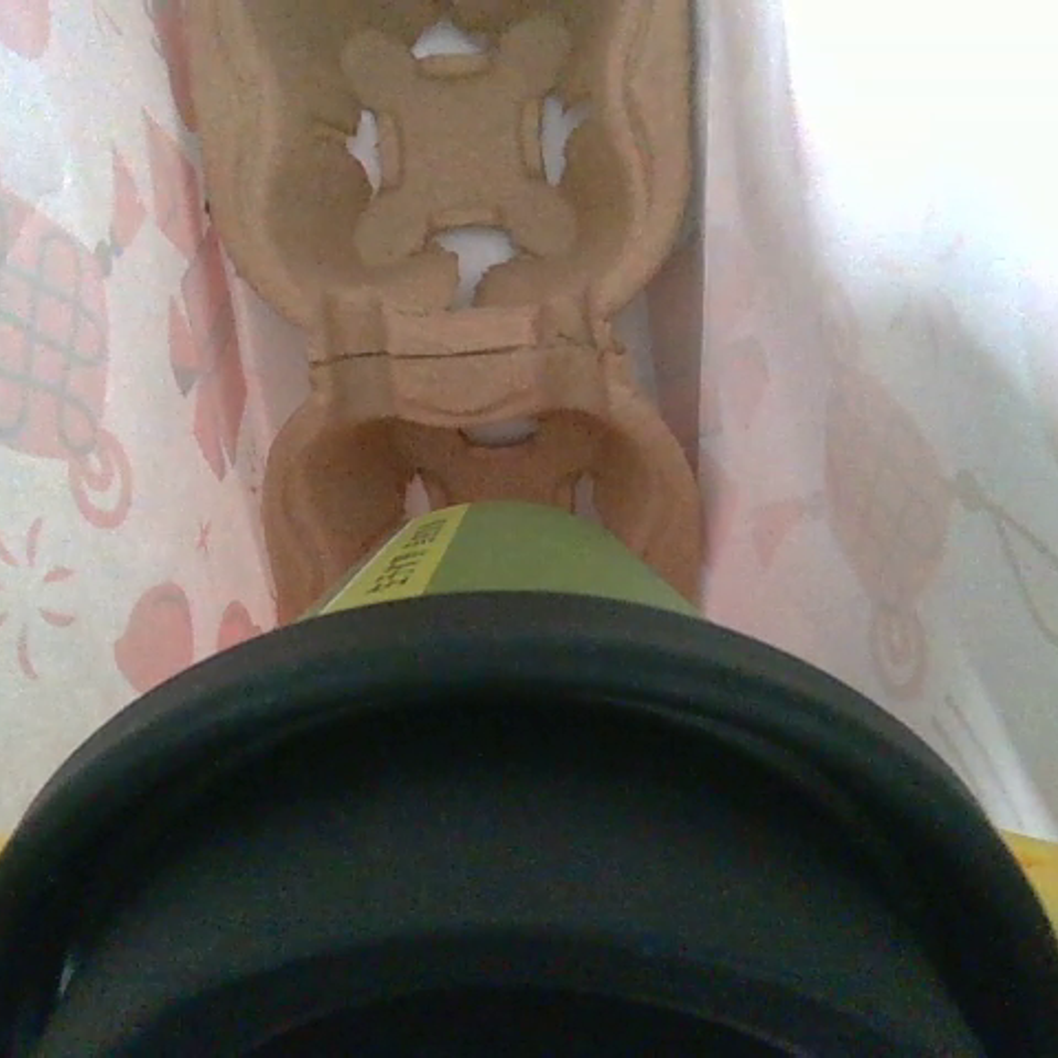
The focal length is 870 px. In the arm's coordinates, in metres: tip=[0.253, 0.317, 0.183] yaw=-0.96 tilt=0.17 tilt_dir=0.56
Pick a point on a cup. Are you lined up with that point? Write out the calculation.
Cup: at (505, 816)
Going straight down, the gripper lands at: (492, 502)
Gap right in the image ≈ 0.000 m
Gap up in the image ≈ 0.028 m (as if seen from straight overhead; perspective puts the point's pixel below the landing spot)
Image right, in the arm's axes = (cos(yaw), sin(yaw)) = (cos(-0.96), sin(-0.96)) = (0.574, -0.819)
Image up, in the arm's axes = (-sin(yaw), cos(yaw)) = (0.819, 0.574)
Move = gap right · image right + gap up · image up = 0.000 · (0.574, -0.819) + 0.028 · (0.819, 0.574) = (0.023, 0.016) m
Target = tip + move = (0.253, 0.317) + (0.023, 0.016) = (0.276, 0.333) m
Distance to move = √(0.023² + 0.016²) = 0.028 m
Lined up (within 0.02 m)? 0.028 ≥ 0.02, so no
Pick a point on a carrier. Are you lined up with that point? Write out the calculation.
Carrier: at (441, 289)
Going straight down, the gripper lands at: (492, 502)
Gap right in the image ≈ -0.012 m
Gap up in the image ≈ 0.058 m
Image right, in the arm's axes = (cos(yaw), sin(yaw)) = (cos(-0.96), sin(-0.96)) = (0.574, -0.819)
Image up, in the arm's axes = (-sin(yaw), cos(yaw)) = (0.819, 0.574)
Move = gap right · image right + gap up · image up = -0.012 · (0.574, -0.819) + 0.058 · (0.819, 0.574) = (0.041, 0.043) m
Target = tip + move = (0.253, 0.317) + (0.041, 0.043) = (0.294, 0.360) m
Distance to move = √(0.041² + 0.043²) = 0.059 m
Lined up (within 0.02 m)? 0.059 ≥ 0.02, so no
